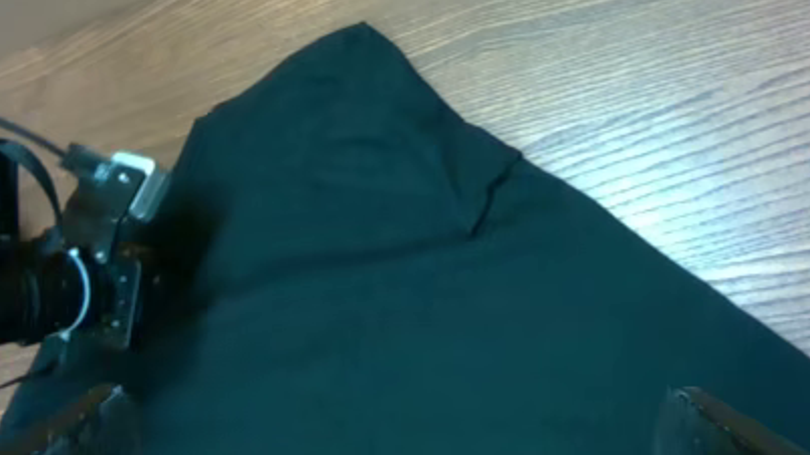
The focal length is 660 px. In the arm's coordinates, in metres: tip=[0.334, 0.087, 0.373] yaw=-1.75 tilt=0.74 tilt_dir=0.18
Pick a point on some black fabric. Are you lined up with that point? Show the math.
Black fabric: pixel (430, 337)
Going straight down, the gripper lands at: (568, 370)
Error right in the picture ≈ -0.099 m
Error up in the picture ≈ 0.023 m
Picture right, in the arm's axes = (cos(yaw), sin(yaw)) = (cos(-1.75), sin(-1.75)) = (-0.178, -0.984)
Picture up, in the arm's axes = (-sin(yaw), cos(yaw)) = (0.984, -0.178)
Move = error right * picture right + error up * picture up = -0.099 * (-0.178, -0.984) + 0.023 * (0.984, -0.178) = (0.040, 0.093) m
Target = tip + move = (0.334, 0.087) + (0.040, 0.093) = (0.374, 0.180) m
Length of the move = sqrt(0.040^2 + 0.093^2) = 0.101 m
Lined up (within 0.02 m)? 0.101 >= 0.02, so no
